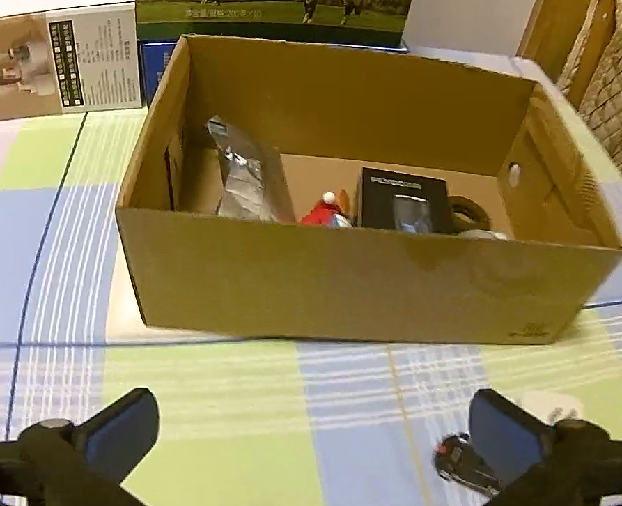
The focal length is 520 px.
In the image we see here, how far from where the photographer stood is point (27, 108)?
1.663 ft

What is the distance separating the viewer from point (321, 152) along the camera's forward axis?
51.8cm

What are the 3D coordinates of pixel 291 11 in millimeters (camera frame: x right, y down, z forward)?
(-19, -236, 471)

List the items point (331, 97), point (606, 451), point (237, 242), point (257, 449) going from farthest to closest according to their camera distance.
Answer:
point (331, 97) → point (257, 449) → point (237, 242) → point (606, 451)

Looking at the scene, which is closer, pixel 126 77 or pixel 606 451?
pixel 606 451

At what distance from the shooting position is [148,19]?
1.493ft

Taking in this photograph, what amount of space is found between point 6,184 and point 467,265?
0.430 metres

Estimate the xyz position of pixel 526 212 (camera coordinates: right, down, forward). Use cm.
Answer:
(20.4, -4.0, 46.3)

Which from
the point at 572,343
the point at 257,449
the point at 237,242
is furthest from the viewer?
the point at 572,343

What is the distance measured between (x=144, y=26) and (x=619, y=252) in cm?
46.0

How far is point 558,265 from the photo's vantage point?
0.319 meters

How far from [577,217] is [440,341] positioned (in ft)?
0.490

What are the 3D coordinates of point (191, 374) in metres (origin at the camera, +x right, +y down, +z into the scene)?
(-0.087, 0.087, 0.363)

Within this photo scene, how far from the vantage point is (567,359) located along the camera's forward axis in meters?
0.405

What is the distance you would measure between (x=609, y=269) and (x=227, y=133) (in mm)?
311

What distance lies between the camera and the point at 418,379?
382mm

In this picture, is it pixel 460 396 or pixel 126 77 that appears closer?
pixel 460 396

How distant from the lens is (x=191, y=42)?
16.31 inches

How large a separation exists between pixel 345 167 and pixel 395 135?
0.194 ft

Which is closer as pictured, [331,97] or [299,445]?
[299,445]

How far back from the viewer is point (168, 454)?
322 mm

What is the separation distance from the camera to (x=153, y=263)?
0.318m

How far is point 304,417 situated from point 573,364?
238 millimetres
